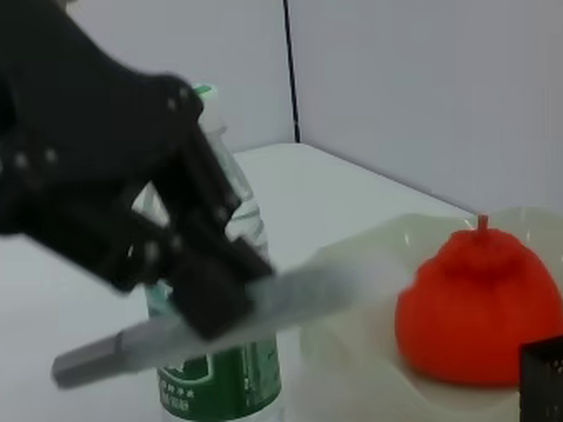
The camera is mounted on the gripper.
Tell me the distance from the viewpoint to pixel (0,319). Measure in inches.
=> 26.1 inches
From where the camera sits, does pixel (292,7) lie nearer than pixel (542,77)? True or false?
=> False
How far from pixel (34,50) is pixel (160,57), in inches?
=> 24.4 inches
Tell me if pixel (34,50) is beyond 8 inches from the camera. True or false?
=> True
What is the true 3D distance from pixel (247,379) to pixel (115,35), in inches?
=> 20.1 inches
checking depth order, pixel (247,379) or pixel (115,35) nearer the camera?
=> Pixel (247,379)
